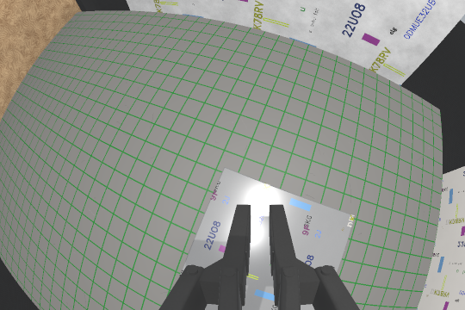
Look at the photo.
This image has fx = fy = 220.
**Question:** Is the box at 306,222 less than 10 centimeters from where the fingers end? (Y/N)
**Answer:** Y

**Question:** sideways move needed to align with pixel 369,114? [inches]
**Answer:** right: 6.3

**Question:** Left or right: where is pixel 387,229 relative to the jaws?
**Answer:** right

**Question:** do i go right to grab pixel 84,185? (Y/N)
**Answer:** N

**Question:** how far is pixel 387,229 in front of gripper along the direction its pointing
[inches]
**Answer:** 3.1

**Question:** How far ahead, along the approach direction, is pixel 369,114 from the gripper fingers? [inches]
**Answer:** 7.1

